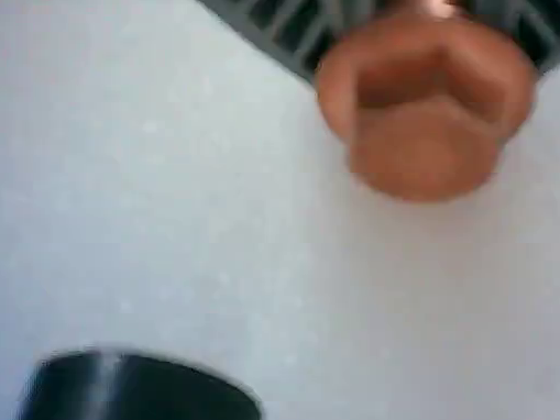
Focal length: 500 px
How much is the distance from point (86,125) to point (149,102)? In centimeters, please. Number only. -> 1.5
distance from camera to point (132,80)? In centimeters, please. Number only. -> 9.6
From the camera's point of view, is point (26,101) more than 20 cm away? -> no
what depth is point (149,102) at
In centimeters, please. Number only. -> 9.9
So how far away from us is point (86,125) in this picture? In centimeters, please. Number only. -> 10.2
